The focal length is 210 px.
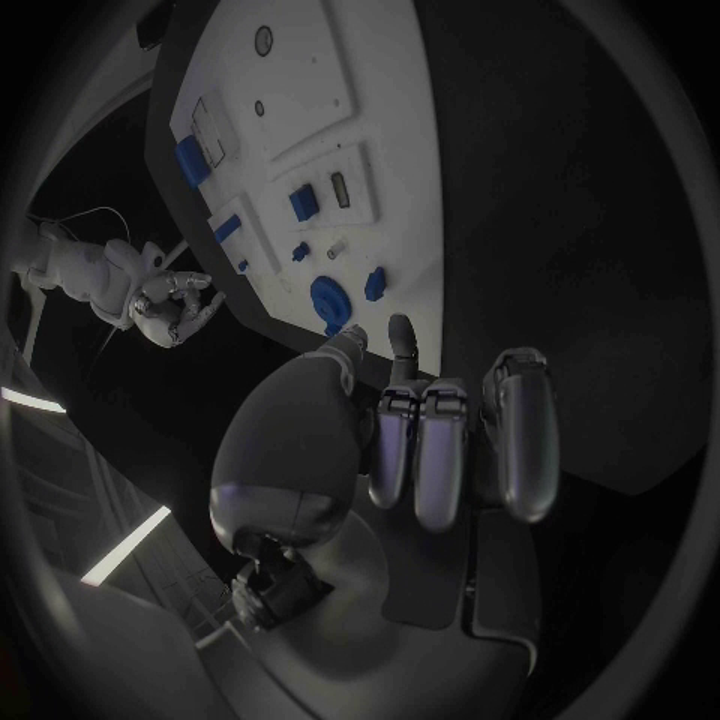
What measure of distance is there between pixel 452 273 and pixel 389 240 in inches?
2.29

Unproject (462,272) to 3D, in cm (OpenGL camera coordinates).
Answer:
(8.2, 5.9, -15.0)

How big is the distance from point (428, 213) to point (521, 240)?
0.225 feet

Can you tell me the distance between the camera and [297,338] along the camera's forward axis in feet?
1.48

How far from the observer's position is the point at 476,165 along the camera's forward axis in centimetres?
9.3

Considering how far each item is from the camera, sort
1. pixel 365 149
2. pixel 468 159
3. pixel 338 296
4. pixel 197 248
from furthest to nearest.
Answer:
1. pixel 197 248
2. pixel 338 296
3. pixel 365 149
4. pixel 468 159

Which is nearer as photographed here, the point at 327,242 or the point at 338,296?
the point at 327,242

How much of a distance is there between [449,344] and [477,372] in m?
0.04

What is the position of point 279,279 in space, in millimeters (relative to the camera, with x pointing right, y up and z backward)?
(-136, 108, -311)

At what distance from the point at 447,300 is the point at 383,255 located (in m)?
0.07

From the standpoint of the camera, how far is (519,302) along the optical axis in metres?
0.13

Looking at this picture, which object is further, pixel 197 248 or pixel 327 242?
pixel 197 248

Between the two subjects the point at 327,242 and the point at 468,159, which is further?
the point at 327,242

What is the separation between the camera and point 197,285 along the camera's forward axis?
0.26 meters

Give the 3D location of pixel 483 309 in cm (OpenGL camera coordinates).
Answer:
(10.7, 3.7, -16.0)

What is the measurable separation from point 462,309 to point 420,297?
0.134ft

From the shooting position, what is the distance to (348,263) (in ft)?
0.68

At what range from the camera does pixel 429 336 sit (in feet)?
0.70

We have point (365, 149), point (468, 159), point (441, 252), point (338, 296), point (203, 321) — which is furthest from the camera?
point (203, 321)

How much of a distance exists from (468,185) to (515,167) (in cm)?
3.3

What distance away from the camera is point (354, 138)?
0.374ft

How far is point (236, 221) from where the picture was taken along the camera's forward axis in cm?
22.6

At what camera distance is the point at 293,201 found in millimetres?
152
